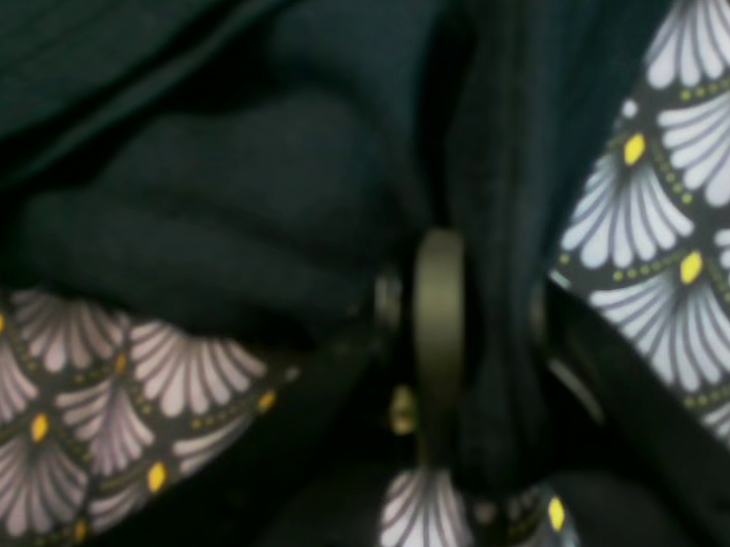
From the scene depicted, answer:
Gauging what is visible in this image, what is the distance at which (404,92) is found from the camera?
12.2 centimetres

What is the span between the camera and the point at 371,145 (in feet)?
0.42

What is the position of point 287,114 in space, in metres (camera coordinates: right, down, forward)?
(-0.016, -0.035, 0.135)

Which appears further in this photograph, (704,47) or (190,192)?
(190,192)

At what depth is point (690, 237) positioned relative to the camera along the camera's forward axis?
0.337 ft

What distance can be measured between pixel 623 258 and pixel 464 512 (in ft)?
0.21

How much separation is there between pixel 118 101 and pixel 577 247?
0.11 m

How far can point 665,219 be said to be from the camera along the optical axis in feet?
0.34

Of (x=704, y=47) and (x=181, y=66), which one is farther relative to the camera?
(x=181, y=66)

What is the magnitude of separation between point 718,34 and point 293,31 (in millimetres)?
89

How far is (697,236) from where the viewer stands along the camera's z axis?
0.336 feet

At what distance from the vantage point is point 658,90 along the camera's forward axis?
0.11 metres

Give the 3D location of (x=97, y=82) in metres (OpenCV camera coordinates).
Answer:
(-0.058, -0.042, 0.144)

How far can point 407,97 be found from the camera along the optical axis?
4.81 inches

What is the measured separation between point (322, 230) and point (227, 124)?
3.4 cm

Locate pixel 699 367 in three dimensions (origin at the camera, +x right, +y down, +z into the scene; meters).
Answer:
(0.065, 0.018, 0.100)

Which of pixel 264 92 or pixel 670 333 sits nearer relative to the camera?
pixel 670 333

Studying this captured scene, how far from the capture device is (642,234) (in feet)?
0.35

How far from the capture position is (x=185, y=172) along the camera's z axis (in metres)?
0.14
